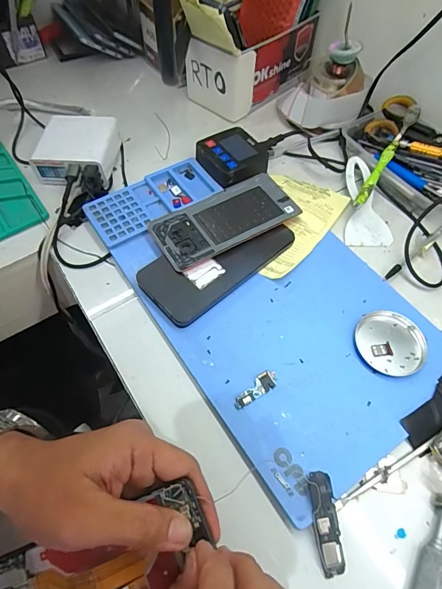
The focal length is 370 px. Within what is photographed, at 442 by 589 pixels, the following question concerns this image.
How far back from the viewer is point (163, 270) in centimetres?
37.6

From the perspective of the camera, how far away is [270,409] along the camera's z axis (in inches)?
12.52

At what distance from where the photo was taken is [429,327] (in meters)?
0.371

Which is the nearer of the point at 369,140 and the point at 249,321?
the point at 249,321

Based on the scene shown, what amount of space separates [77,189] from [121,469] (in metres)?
0.340

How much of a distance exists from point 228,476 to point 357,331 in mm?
178

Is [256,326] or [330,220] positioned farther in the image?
[330,220]

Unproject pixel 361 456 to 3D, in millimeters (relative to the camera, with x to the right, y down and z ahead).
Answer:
(113, 130, 301)

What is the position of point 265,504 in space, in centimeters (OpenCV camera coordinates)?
(3.4, 16.0, 28.7)

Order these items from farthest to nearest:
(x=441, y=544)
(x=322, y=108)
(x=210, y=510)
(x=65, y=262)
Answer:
(x=322, y=108) > (x=65, y=262) > (x=441, y=544) > (x=210, y=510)

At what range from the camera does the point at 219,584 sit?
0.193 m

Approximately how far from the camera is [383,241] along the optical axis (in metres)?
0.432

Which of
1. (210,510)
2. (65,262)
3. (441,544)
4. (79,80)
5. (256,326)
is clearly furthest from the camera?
(79,80)

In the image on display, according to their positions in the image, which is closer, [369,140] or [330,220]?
[330,220]

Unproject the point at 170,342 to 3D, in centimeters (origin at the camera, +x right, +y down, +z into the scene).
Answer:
(-4.8, 4.6, 35.3)

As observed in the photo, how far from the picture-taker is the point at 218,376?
333mm

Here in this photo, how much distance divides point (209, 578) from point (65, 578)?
109 millimetres

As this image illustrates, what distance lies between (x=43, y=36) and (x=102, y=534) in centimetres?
74.6

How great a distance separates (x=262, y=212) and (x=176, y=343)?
177mm

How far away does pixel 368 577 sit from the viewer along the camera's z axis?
0.873ft

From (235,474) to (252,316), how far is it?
0.463ft

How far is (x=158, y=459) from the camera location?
0.241m

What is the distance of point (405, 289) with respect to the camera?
399 millimetres
